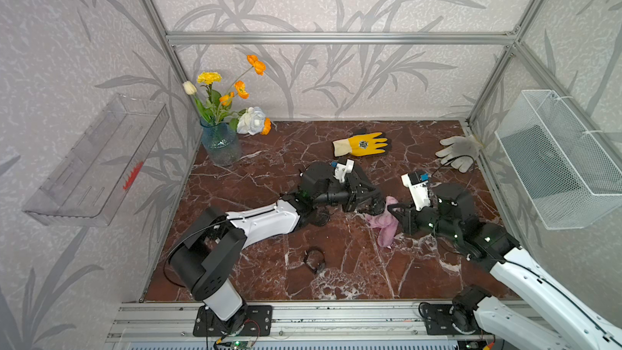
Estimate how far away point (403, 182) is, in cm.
69.0
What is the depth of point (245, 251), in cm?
87.1
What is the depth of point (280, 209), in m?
0.61
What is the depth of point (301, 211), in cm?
63.3
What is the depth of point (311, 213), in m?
0.67
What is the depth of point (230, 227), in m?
0.49
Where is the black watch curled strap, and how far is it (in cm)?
(315, 256), 86.3 cm
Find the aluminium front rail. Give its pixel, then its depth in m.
(385, 320), 0.763 m
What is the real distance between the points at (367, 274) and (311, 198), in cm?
34.4
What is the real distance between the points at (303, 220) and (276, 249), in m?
0.29
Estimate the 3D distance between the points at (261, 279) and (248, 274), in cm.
4.1
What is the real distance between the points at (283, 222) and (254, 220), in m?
0.09
